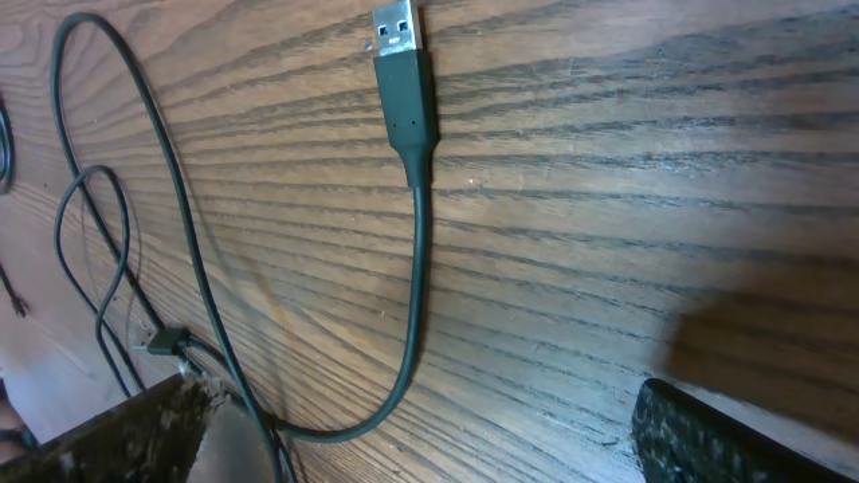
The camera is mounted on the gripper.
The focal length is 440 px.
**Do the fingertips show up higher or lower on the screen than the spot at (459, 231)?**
lower

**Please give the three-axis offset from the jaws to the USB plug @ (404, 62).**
left: 0.6 cm, up: 6.6 cm, forward: 5.2 cm

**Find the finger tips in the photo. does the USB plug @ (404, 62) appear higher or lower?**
higher

